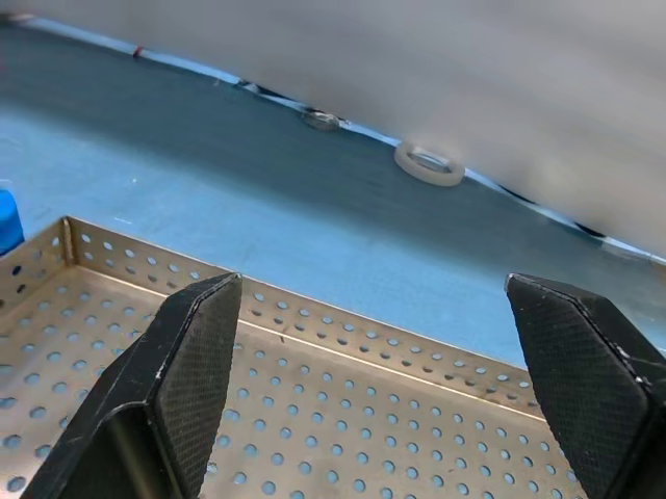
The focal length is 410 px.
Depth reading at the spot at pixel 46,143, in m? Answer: around 0.369 m
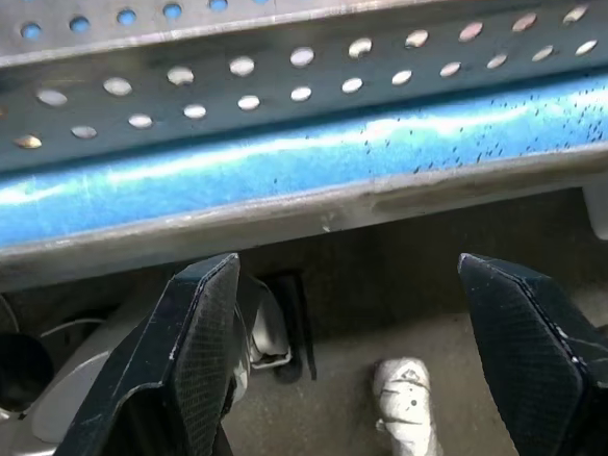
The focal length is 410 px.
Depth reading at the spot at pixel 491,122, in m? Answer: around 0.141 m
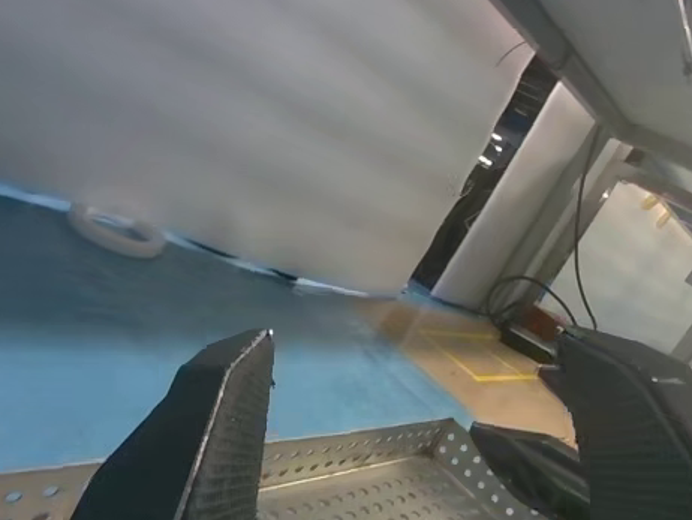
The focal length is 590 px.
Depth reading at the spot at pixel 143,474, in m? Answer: around 0.066 m
